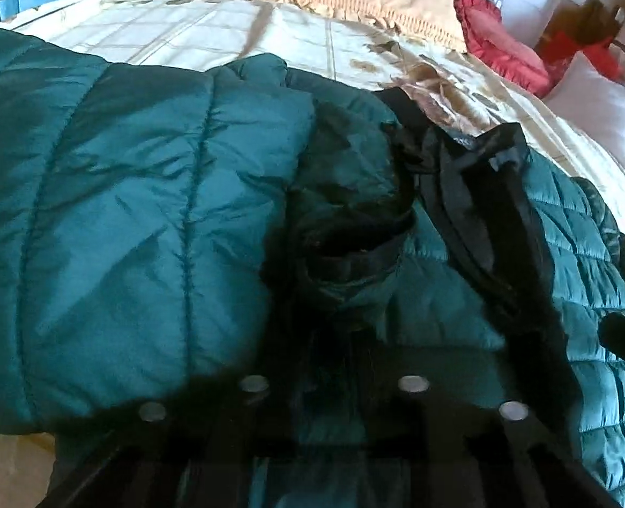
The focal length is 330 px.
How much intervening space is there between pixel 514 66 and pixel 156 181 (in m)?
0.978

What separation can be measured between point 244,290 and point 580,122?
0.986 meters

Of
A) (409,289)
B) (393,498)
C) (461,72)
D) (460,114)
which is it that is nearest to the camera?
(393,498)

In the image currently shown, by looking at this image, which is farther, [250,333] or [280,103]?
[280,103]

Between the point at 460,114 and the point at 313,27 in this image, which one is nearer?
the point at 460,114

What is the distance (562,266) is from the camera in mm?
205

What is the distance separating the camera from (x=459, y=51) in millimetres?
712

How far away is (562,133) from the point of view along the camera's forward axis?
45.7cm

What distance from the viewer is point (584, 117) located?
0.627m

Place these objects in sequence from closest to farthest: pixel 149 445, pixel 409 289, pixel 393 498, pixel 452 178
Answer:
pixel 149 445, pixel 393 498, pixel 409 289, pixel 452 178

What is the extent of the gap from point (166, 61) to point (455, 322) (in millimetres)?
354

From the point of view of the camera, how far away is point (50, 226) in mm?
97

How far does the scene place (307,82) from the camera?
230 millimetres

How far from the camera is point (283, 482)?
0.301 ft

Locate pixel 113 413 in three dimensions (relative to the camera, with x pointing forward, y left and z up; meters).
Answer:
(0.089, 0.069, -0.055)

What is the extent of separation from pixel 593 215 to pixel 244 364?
35.1 centimetres

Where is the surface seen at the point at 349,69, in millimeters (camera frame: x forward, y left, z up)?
(353, -43, 223)

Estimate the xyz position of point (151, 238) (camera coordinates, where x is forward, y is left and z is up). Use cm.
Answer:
(11.8, 6.3, 0.6)

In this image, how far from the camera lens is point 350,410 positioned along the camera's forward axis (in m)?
0.112

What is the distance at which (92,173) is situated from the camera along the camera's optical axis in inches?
4.28

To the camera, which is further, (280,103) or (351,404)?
(280,103)

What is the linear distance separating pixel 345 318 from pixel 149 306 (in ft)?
0.230

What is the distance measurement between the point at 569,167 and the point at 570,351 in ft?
1.109
